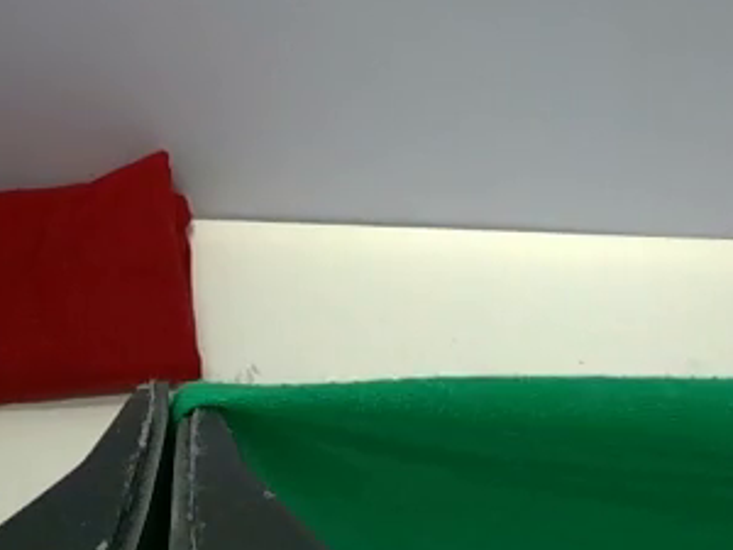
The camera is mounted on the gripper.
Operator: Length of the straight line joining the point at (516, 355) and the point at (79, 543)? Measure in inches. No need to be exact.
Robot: 26 inches
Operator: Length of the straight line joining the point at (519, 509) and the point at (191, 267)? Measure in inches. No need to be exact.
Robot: 25 inches
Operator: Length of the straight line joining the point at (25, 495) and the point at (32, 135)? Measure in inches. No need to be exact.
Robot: 11 inches
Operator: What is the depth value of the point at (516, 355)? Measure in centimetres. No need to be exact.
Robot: 72 centimetres
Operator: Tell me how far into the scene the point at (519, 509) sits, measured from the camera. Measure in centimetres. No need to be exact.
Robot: 14 centimetres
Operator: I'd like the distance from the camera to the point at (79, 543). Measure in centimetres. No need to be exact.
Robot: 8 centimetres
